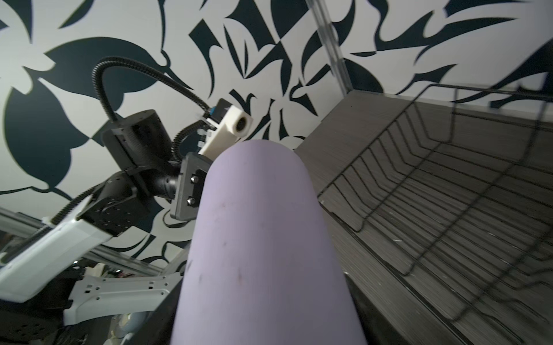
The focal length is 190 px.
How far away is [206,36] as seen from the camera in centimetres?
51.3

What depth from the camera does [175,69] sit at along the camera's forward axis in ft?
1.69

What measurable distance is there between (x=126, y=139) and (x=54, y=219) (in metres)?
0.22

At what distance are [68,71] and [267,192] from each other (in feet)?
1.99

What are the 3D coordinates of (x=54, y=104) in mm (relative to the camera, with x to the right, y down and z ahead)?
(-492, -151, 449)

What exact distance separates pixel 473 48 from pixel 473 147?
0.18 metres

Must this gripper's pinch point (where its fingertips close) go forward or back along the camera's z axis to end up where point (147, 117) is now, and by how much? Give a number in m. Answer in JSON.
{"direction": "forward", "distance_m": 0.148}

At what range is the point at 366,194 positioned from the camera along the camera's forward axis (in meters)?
0.47

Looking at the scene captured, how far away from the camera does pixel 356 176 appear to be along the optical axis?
0.51 metres

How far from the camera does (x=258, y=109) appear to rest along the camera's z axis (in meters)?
0.65

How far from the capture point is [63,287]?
351 mm

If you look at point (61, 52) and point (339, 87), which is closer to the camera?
point (61, 52)

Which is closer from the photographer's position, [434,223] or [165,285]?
[434,223]

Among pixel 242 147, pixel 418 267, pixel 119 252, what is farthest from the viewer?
pixel 119 252

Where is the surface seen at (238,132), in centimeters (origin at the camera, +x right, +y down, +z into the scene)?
(-3.8, -5.3, 26.6)

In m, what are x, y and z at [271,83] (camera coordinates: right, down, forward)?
(0.017, -0.275, 0.633)

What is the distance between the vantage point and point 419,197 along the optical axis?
401mm

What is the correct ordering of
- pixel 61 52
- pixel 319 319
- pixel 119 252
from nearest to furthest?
pixel 319 319, pixel 61 52, pixel 119 252

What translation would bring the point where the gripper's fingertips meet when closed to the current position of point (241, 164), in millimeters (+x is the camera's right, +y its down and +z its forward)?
(-14, -56, 14)

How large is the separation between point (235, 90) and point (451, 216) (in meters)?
0.59

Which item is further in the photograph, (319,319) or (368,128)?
(368,128)

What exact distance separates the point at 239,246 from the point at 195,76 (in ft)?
1.88

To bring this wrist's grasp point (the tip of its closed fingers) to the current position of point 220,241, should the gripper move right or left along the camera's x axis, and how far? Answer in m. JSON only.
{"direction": "left", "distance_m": 0.019}

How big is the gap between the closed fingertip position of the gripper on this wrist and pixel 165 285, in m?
0.45

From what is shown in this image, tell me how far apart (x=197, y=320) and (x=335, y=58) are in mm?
769

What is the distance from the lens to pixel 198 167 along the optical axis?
8.05 inches

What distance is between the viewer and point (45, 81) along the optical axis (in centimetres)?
42.8
